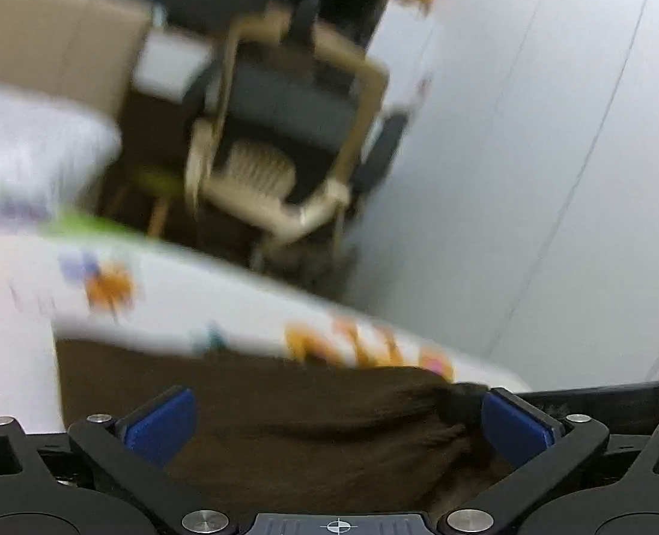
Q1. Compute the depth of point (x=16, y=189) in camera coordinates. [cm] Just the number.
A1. 46.2

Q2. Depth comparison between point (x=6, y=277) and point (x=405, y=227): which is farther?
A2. point (x=405, y=227)

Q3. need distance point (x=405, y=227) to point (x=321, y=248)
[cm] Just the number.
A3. 32.1

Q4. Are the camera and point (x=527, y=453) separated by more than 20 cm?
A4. No

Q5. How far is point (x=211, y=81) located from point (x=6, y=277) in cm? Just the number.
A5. 104.2

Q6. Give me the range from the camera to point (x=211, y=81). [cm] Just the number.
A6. 117.1

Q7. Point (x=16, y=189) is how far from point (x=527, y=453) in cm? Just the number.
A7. 58.9

